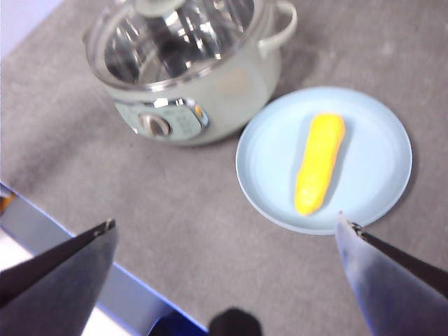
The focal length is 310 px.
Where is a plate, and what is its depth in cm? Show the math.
Pixel: (378, 147)
Edges: (235, 161), (412, 161)
Apparent size = 412 - 235 = 177 px
True size: about 19.9 cm
Distance = focal length * true size / apparent size = 310 * 19.9 / 177 = 34.9 cm
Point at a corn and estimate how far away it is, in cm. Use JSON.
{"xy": [318, 164], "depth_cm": 35.5}
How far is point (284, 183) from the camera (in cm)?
38.8
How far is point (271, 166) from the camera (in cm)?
40.4
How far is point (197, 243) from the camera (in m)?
0.385
